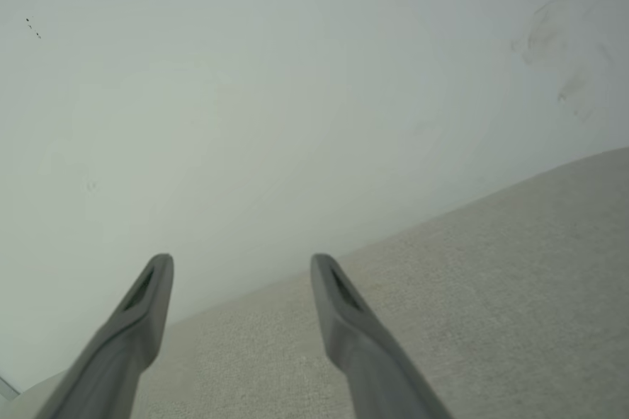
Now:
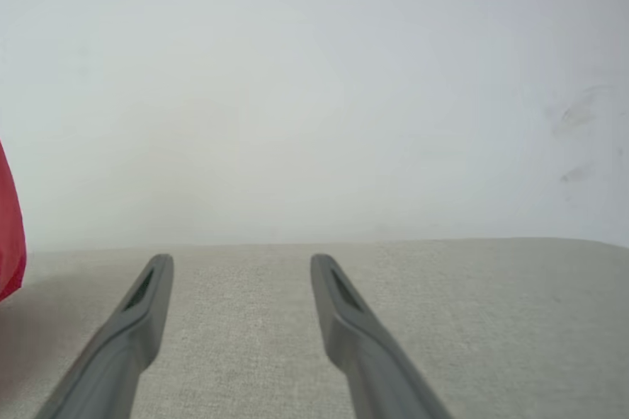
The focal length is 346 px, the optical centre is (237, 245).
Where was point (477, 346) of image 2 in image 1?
[506, 315]
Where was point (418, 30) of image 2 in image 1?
[353, 33]
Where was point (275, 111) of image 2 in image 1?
[259, 153]
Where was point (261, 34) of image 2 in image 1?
[220, 97]
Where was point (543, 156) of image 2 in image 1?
[527, 86]
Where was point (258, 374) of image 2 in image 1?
[313, 410]
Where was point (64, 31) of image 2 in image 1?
[65, 163]
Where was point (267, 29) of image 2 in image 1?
[222, 91]
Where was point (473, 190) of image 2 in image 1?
[472, 145]
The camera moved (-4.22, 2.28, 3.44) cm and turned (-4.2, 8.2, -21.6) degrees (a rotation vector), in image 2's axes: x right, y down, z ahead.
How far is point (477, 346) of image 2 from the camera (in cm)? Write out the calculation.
Match in image 1: (506, 315)
Lens distortion: too large to triangulate
Depth by eye ≈ 24.9 cm
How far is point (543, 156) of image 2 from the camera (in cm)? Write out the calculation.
Match in image 1: (527, 86)
Lens distortion: too large to triangulate
Depth by eye ≈ 49.2 cm
